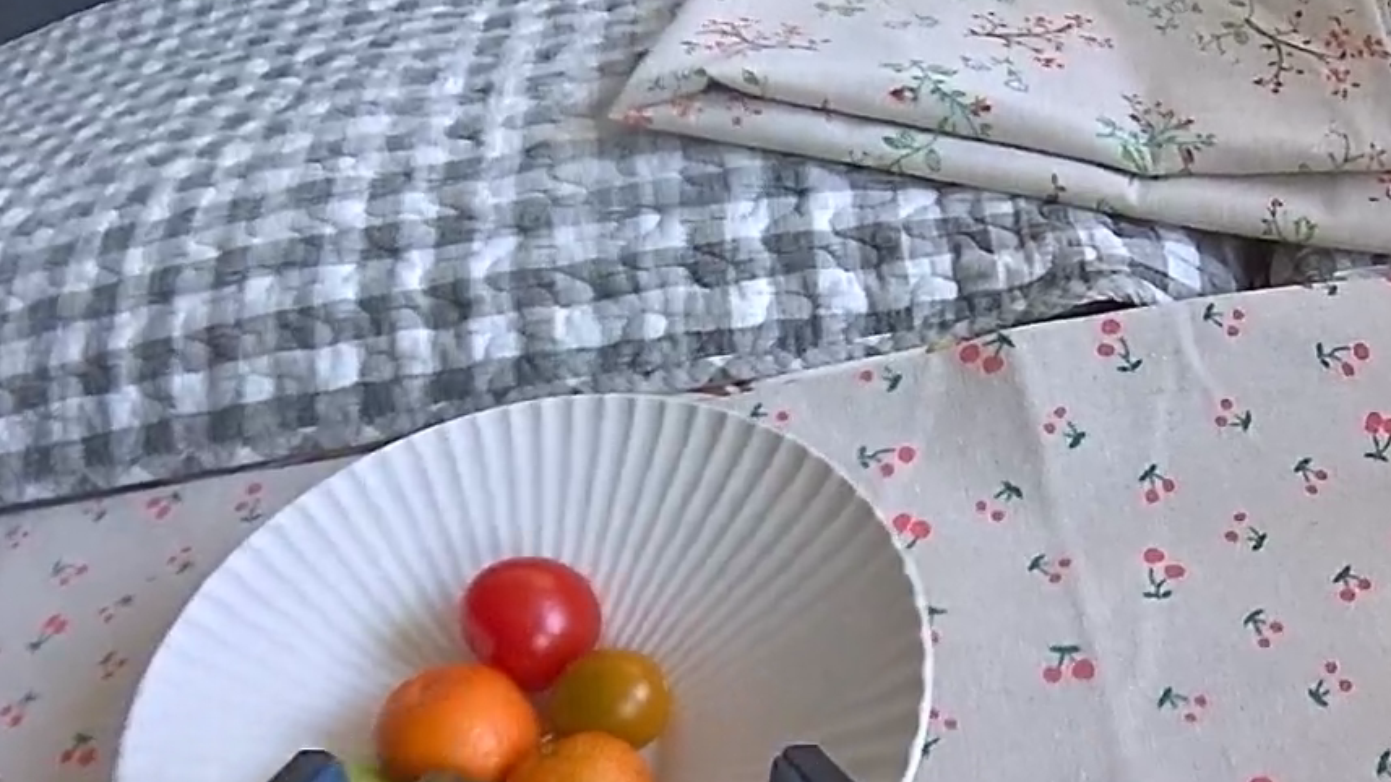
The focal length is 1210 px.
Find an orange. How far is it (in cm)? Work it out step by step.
Position in the image: (458, 722)
Edges: (377, 721), (541, 727)
Apparent span = √((541 - 377)² + (727 - 721)²) = 164 px
Actual span ≈ 4.2 cm
Depth = focal length × actual span / apparent span = 1210 × 4.2 / 164 = 31.0 cm
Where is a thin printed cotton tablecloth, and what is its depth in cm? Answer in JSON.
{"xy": [1372, 597], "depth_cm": 27.6}
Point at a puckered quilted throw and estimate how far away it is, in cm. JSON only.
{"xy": [268, 208], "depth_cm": 48.1}
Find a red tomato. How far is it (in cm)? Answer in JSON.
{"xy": [531, 622], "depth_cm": 31.9}
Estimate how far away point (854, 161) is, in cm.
41.2
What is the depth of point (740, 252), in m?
0.41
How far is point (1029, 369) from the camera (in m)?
0.35
